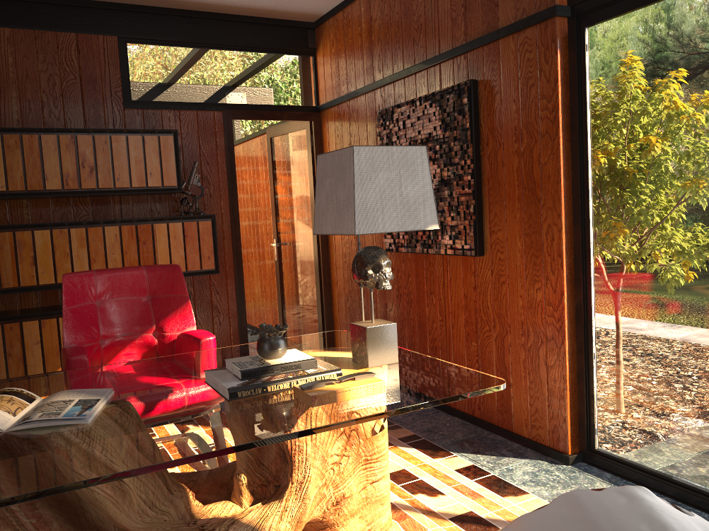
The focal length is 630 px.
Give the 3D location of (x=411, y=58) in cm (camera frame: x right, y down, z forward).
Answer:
(33, -118, 358)

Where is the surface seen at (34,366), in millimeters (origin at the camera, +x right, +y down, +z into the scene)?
(-1841, 582, 3615)

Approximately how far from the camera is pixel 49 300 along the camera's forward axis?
154 inches

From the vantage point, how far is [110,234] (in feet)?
12.4

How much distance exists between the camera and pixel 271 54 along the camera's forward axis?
4540 mm

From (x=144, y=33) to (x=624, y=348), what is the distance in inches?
136

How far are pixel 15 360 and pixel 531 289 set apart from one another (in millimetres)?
2858

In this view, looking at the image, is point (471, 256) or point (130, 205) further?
point (130, 205)

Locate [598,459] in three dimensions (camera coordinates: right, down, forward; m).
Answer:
(1.05, 0.84, 2.71)

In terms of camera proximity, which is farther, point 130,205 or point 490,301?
point 130,205

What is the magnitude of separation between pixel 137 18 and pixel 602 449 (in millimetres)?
3715

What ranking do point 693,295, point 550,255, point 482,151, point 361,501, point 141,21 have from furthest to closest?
point 141,21 > point 482,151 > point 550,255 > point 693,295 > point 361,501

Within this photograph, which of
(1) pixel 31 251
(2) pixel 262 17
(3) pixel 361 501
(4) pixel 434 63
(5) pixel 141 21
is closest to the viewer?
(3) pixel 361 501

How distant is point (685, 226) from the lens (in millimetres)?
2276

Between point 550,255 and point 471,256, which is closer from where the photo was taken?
point 550,255

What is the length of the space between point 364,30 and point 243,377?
2854 mm

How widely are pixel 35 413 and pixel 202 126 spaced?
2924 mm

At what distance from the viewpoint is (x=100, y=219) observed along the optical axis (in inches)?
159

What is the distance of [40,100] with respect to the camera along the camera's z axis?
3850 mm

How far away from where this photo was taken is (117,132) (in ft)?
12.4

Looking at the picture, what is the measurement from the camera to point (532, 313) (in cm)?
290

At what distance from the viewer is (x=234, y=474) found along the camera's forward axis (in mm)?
2220

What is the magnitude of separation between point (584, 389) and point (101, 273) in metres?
2.32
